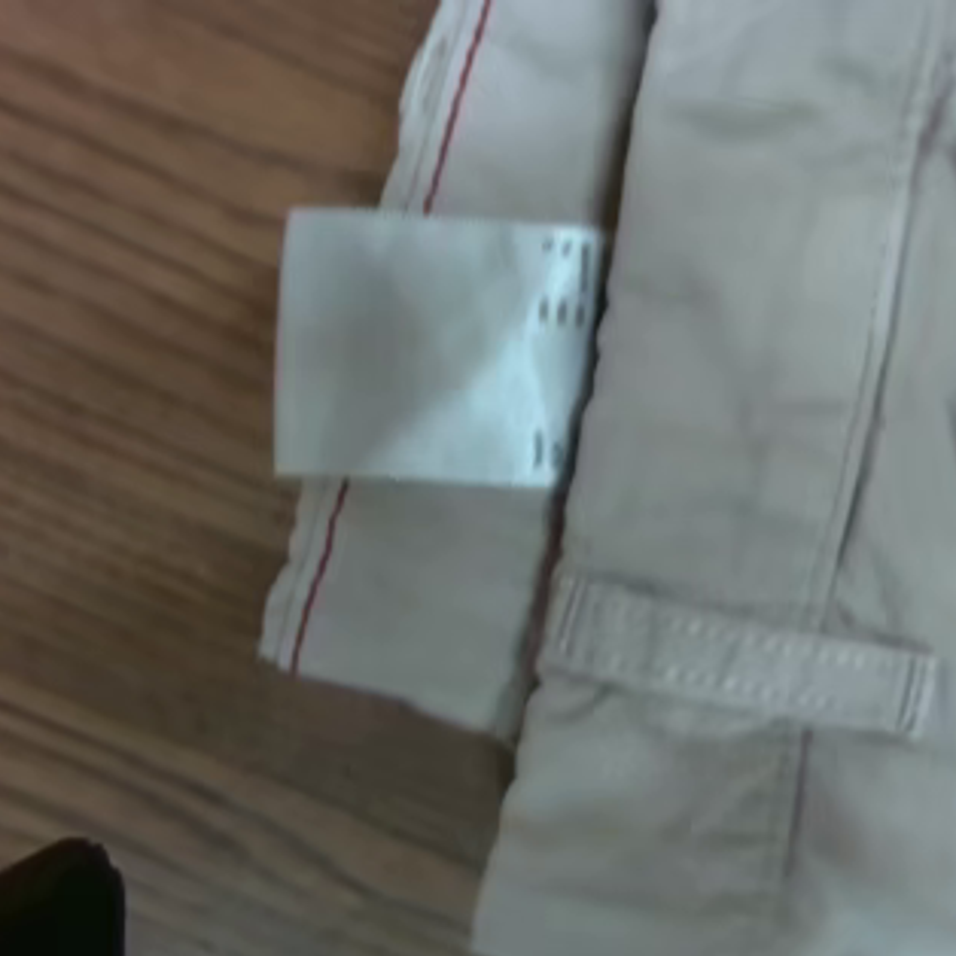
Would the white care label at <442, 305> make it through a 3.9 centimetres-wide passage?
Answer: no
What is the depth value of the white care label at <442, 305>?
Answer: 17.6 centimetres from the camera.
